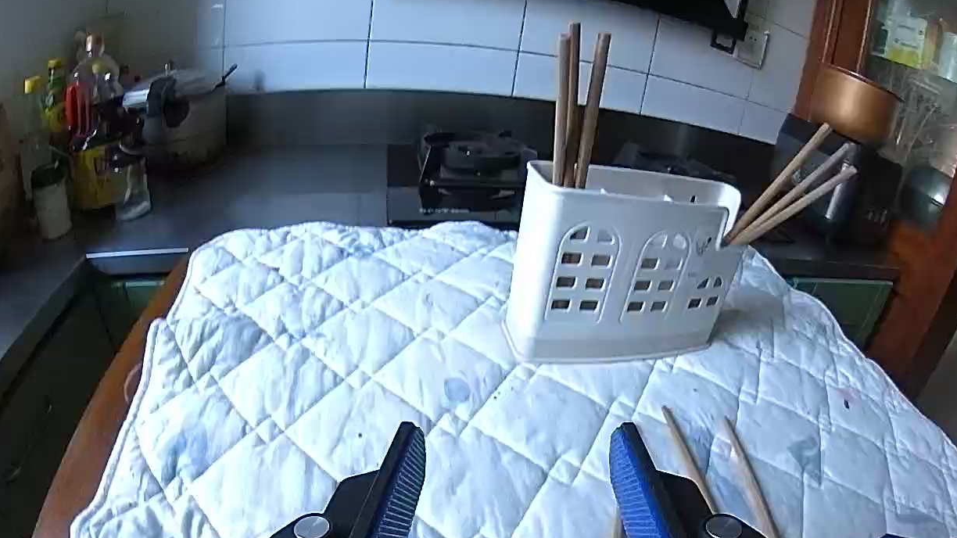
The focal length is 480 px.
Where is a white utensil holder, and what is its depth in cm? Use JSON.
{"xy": [626, 270], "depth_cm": 34.6}
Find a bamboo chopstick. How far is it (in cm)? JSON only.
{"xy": [822, 133], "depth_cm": 27.6}
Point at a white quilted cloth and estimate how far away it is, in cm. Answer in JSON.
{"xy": [296, 345], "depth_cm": 34.9}
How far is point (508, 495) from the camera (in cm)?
26.6
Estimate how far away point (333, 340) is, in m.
0.361
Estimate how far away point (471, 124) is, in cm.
99.9
